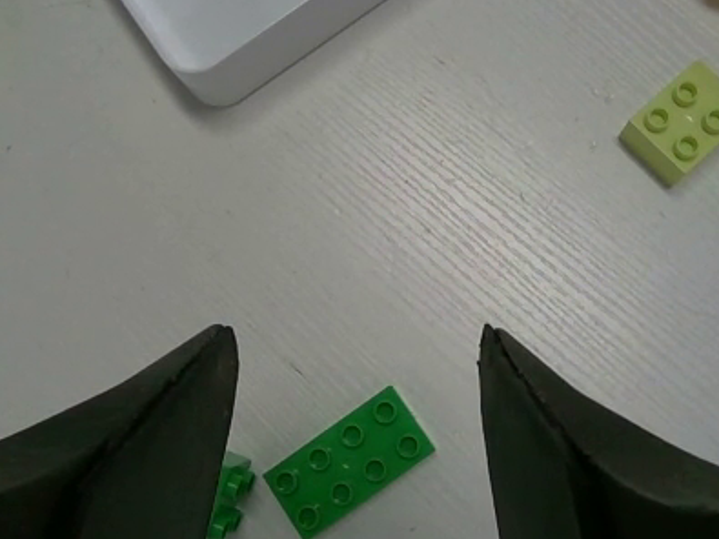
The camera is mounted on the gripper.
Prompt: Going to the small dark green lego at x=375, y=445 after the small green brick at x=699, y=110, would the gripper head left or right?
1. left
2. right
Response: 1

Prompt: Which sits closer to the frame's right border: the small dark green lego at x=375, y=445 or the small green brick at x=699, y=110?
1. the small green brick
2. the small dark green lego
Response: 1

